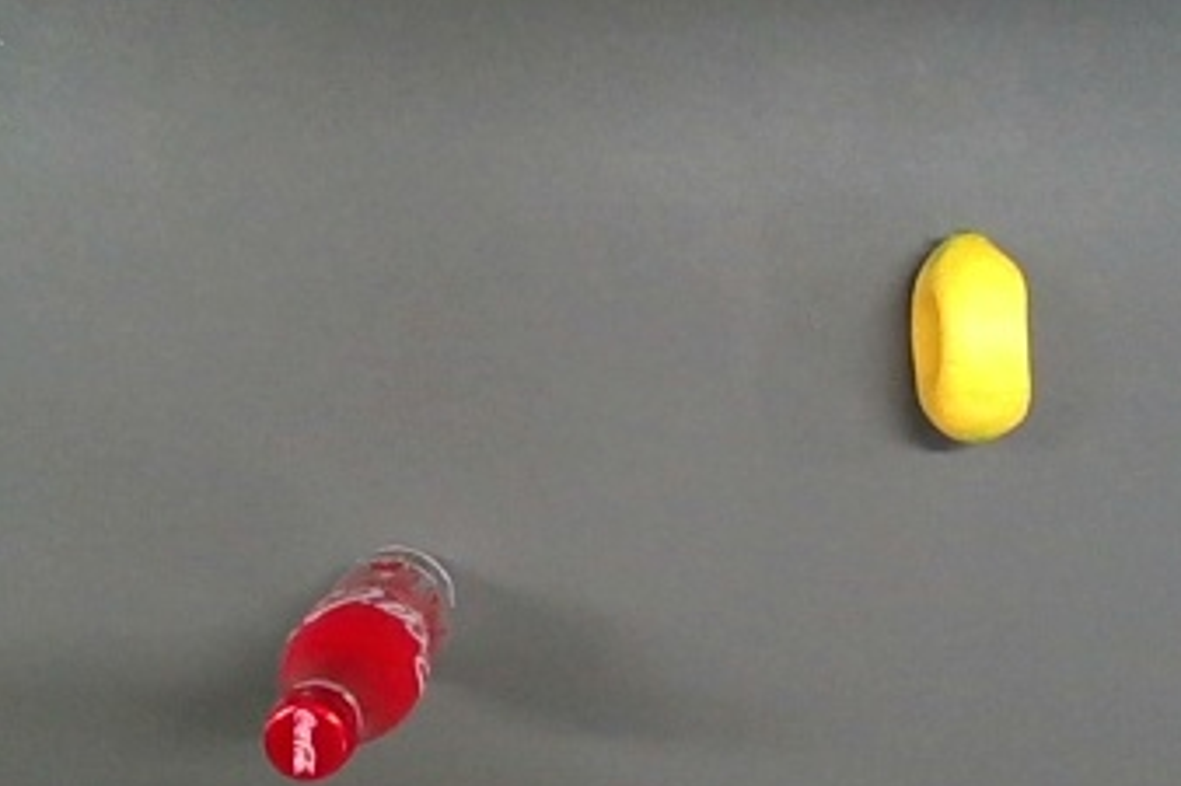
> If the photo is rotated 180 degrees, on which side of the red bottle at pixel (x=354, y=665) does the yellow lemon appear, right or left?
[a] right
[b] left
b
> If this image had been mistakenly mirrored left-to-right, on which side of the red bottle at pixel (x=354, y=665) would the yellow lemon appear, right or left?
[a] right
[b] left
b
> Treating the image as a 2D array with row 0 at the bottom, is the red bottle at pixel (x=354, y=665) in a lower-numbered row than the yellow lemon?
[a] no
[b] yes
b
